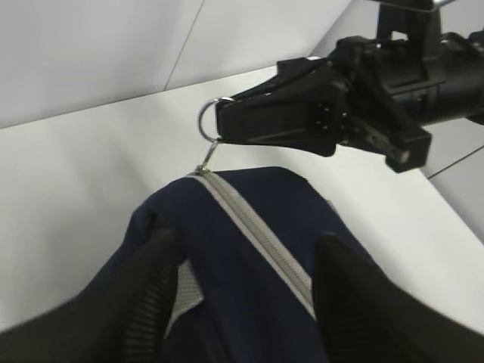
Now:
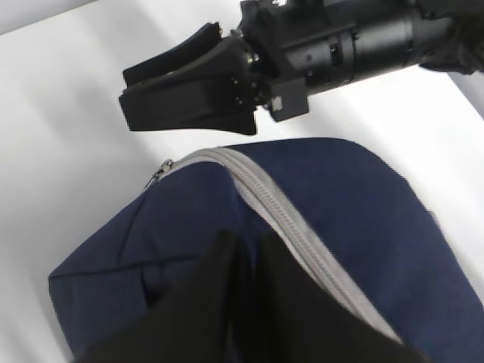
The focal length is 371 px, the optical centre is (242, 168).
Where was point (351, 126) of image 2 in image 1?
[341, 210]
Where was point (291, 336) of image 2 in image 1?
on the gripper
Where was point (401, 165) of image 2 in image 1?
[388, 250]
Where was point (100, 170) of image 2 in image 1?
[122, 220]
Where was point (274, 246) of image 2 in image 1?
on the gripper
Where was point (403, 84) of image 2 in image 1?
[388, 181]
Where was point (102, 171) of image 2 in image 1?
[123, 221]
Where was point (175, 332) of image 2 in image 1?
on the gripper
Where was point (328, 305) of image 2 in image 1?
on the gripper
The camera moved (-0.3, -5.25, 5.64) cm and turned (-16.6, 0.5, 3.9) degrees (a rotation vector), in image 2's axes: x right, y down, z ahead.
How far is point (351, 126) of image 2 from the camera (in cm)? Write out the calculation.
In image 1: (341, 210)
Lens distortion: small
Without the rotation = (341, 210) rotated by (16.6, -0.5, -3.9) degrees = (338, 95)
Disparity in y = 95 − 126 = -31 px
Pixels from centre = 95 − 168 = -73 px
Depth = (focal length × move down − pixels from centre × move ahead) ÷ disparity = (371 × (-5.25) − (-73) × 5.64) ÷ (-31) = (-1947.75 − (-411.72)) ÷ (-31) = -1536.03 ÷ (-31) = 49.5 cm
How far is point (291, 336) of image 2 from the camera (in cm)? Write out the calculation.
In image 1: it moves with the camera, so can't triangulate
Estimated depth ≈ 6.3 cm
